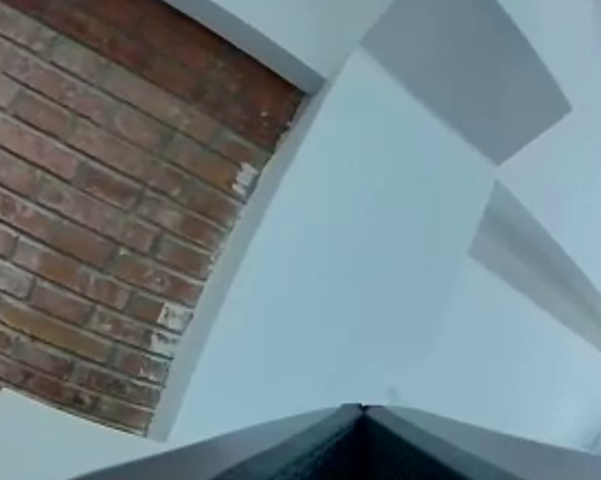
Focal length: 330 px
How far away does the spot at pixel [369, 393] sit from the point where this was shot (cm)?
about 58 centimeters

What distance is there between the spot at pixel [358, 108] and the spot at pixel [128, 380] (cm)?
about 67 centimeters

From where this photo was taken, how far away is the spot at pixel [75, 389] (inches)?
about 23 inches

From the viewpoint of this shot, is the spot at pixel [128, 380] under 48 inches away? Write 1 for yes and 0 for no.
1

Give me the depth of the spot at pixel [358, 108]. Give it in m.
about 0.51 meters

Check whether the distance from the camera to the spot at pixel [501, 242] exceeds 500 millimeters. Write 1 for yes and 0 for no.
1

